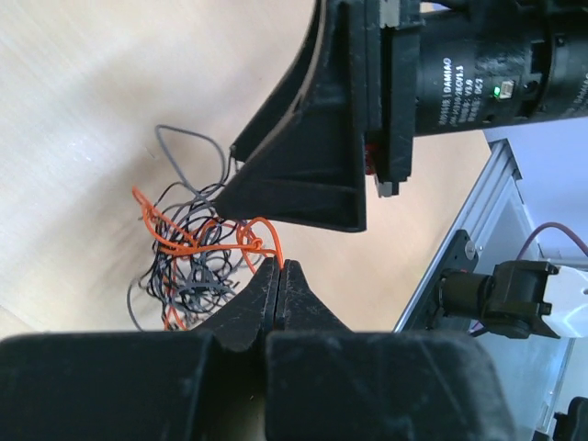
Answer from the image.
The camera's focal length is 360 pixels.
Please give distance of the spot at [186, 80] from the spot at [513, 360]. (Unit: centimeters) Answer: 72.0 centimeters
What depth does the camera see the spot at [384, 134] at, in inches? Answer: 6.1 inches
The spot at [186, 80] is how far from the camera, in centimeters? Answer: 28.7 centimeters
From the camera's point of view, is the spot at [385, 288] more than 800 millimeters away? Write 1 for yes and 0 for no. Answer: 0
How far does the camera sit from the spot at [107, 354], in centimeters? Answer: 3.3 centimeters
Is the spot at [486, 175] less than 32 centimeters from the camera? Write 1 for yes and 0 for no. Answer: 0
